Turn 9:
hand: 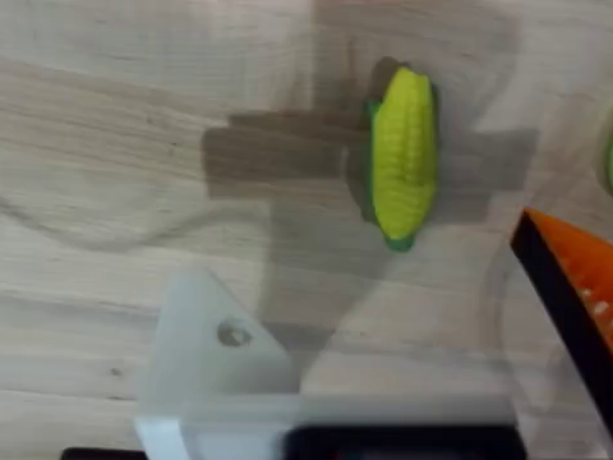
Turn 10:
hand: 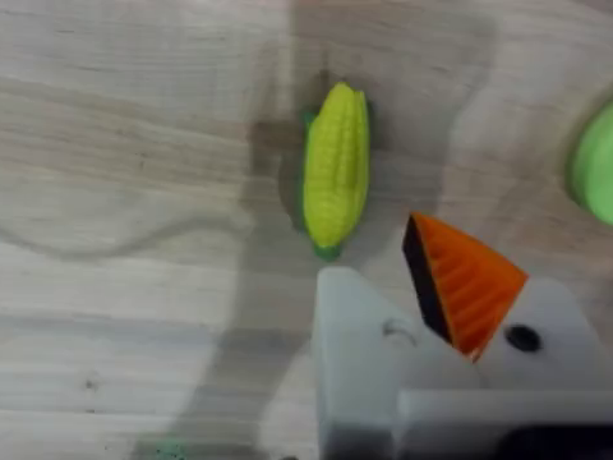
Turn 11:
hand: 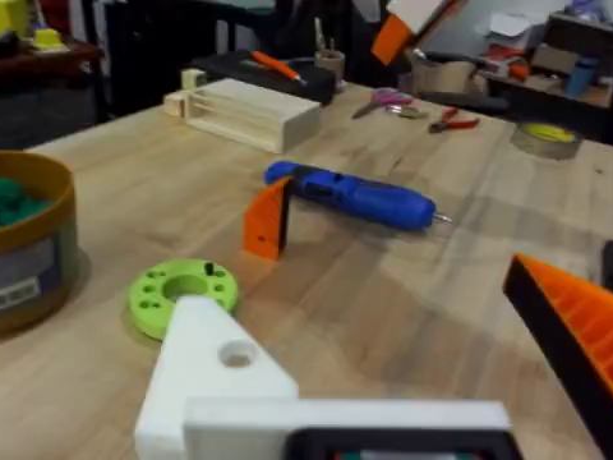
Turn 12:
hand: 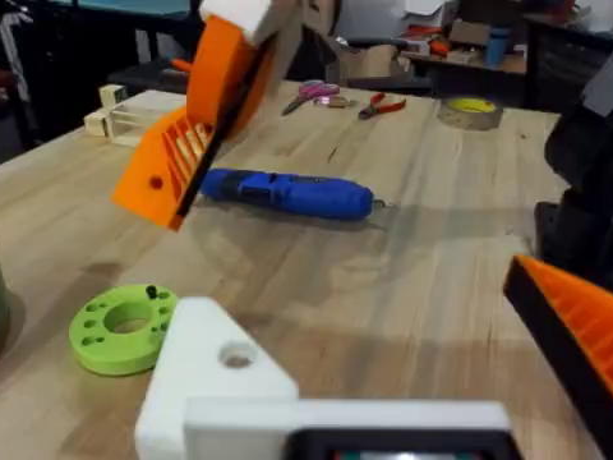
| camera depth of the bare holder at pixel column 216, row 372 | 127 mm. |
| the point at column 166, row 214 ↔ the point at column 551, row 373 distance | 310 mm. |
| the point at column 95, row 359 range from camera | 333 mm. |
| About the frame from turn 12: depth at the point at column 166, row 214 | 255 mm. |
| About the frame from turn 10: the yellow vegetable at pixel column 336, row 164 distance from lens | 226 mm. |
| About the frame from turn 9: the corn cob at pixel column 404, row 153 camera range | 217 mm. |
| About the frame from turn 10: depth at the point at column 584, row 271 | 310 mm. |
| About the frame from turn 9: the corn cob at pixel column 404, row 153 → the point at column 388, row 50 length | 57 mm. |
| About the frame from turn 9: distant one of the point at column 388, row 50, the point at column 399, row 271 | The point at column 399, row 271. |
